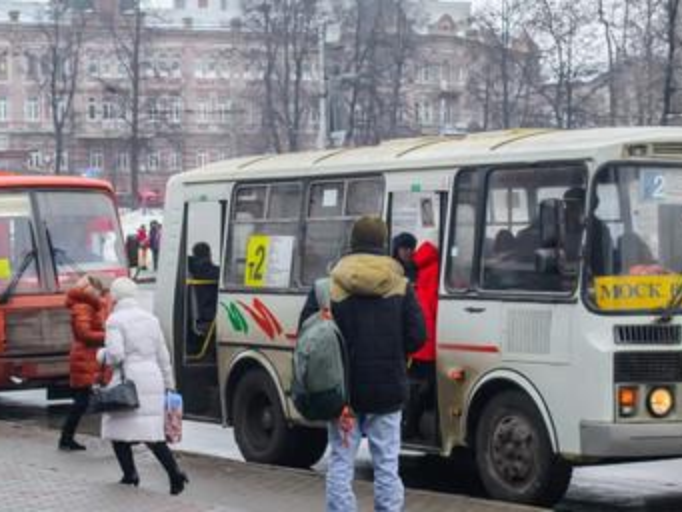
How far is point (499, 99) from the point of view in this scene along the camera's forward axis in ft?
263

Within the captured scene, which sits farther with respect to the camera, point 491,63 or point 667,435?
point 491,63

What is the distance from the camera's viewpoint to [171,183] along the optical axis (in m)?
17.0

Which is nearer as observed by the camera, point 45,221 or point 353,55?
point 45,221

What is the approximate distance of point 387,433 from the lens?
32.1 feet

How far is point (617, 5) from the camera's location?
58.9 metres

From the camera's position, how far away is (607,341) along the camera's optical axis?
38.2 feet

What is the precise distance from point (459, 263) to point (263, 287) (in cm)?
250

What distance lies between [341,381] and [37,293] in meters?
9.82

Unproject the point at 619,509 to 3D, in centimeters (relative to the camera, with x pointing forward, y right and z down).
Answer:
(1270, 193, 176)

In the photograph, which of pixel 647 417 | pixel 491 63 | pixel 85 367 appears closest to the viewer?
pixel 647 417

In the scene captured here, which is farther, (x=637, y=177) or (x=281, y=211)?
(x=281, y=211)

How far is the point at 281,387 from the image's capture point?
47.9ft

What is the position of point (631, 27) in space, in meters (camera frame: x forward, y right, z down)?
(59.73, 9.45, -7.48)

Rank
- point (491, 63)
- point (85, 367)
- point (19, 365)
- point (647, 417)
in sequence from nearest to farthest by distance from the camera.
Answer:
point (647, 417), point (85, 367), point (19, 365), point (491, 63)

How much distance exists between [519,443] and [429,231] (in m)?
1.89

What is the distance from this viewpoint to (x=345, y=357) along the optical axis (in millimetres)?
9725

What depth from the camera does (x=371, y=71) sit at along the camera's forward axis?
70032 mm

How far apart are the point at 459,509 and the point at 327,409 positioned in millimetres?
2420

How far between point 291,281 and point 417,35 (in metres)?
61.8

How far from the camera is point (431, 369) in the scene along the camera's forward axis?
13.1 metres

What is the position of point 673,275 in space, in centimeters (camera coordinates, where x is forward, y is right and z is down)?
(1191, 216, 12)

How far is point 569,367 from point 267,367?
361cm
